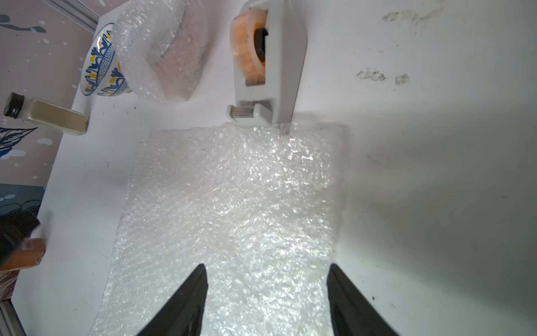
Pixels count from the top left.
the bubble wrap seen at (x=233, y=203) ahead of fingertips along the gripper's pointing direction:
0.099 metres.
fingertips to the bowl seen at (x=103, y=81):
0.362 metres.
the bubble wrap seen at (x=233, y=203) left-right relation to gripper:
Left.
